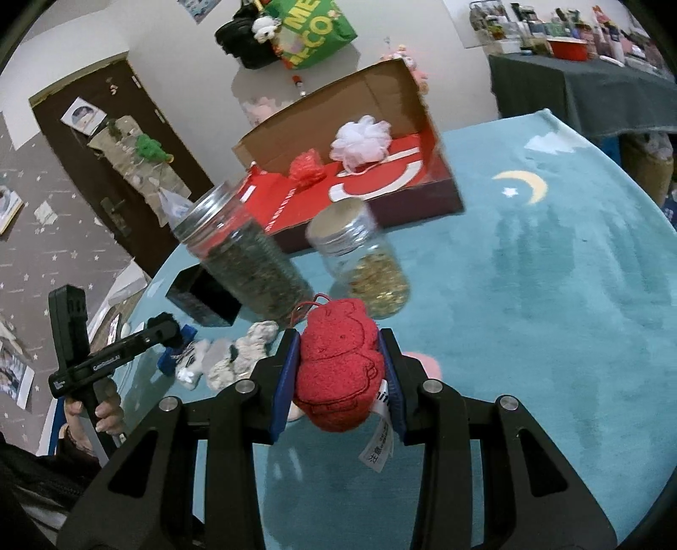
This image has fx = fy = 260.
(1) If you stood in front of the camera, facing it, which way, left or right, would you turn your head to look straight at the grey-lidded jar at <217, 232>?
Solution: right
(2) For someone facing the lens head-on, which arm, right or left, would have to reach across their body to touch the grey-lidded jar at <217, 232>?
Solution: left
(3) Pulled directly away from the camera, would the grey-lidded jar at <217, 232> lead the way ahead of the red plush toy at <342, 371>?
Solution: yes
